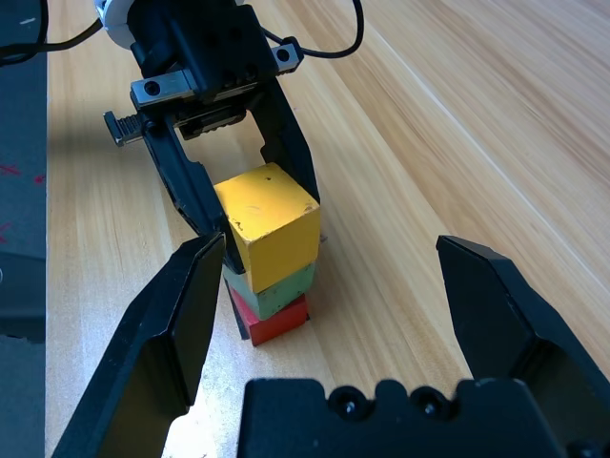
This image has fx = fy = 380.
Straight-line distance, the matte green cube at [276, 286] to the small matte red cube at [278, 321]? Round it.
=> The direct distance between the matte green cube at [276, 286] and the small matte red cube at [278, 321] works out to 4 centimetres.
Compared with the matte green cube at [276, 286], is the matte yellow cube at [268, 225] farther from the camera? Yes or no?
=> no
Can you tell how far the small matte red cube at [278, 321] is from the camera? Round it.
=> From the viewpoint of this photo, the small matte red cube at [278, 321] is 24 centimetres away.
